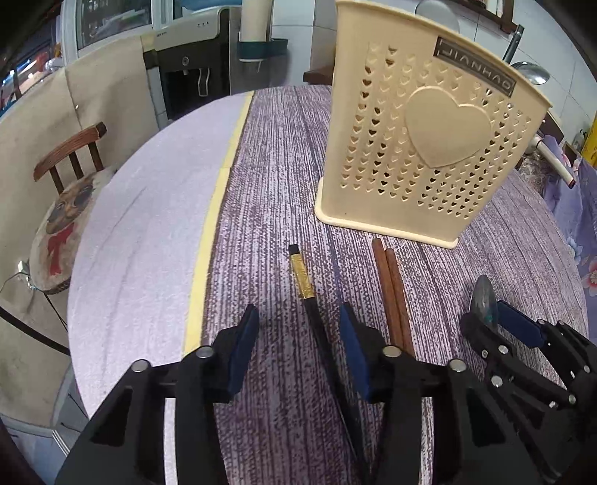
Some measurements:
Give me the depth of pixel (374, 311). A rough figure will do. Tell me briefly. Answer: Around 135 millimetres.
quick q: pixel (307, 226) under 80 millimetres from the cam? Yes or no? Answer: No.
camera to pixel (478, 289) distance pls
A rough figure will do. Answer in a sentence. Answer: The depth is 125 millimetres.
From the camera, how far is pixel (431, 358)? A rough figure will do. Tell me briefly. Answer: 116 millimetres from the camera.
